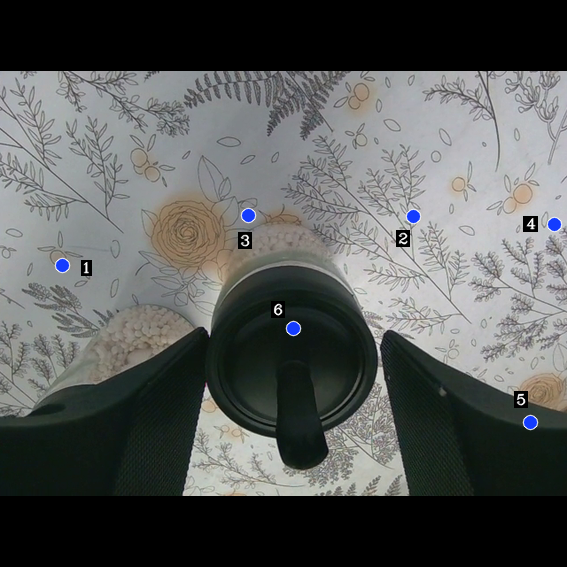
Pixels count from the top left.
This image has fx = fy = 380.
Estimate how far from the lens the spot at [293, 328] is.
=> The depth is 12.5 cm.
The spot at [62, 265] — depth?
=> Looks like 22.9 cm.
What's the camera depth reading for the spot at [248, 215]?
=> The depth is 22.3 cm.
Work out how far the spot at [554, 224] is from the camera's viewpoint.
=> Looks like 23.2 cm.
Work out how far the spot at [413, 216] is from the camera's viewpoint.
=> Somewhere near 22.7 cm.
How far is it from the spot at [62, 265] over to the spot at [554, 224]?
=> About 30.3 cm, straight-line.
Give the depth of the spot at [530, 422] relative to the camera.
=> Approximately 6.1 cm.
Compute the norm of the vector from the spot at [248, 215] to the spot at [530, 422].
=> The distance is about 18.4 cm.
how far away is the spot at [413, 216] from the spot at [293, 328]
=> Close to 13.8 cm.
